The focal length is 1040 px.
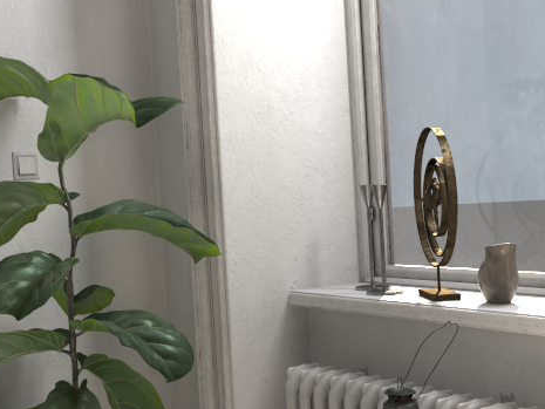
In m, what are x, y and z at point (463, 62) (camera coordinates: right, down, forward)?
(0.49, -0.37, 2.80)

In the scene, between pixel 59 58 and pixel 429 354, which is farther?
pixel 59 58

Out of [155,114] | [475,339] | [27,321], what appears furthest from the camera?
[27,321]

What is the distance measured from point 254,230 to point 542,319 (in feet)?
3.06

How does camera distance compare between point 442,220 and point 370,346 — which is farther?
point 370,346

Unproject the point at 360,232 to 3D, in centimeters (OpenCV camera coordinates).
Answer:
(26, 8, 312)

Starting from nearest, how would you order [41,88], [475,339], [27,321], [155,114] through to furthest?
[155,114], [475,339], [41,88], [27,321]

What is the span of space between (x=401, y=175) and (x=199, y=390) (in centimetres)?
84

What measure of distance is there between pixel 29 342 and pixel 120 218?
39 cm

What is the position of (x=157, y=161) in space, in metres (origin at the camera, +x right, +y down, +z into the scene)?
(-0.35, -0.13, 3.16)

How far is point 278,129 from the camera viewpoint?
297 centimetres

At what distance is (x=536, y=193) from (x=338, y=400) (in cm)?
70

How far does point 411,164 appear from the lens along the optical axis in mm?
2987

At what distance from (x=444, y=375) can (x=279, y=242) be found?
636 mm

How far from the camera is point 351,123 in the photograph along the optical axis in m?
3.12

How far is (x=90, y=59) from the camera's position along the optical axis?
3.05 metres

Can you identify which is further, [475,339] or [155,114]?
[475,339]

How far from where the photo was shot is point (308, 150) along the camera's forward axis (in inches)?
119

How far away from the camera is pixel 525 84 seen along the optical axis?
2637 millimetres

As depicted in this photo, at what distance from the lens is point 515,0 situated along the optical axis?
2.65 meters

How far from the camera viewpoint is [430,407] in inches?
94.5

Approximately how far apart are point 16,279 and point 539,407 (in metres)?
1.21

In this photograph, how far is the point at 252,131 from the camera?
9.60 feet
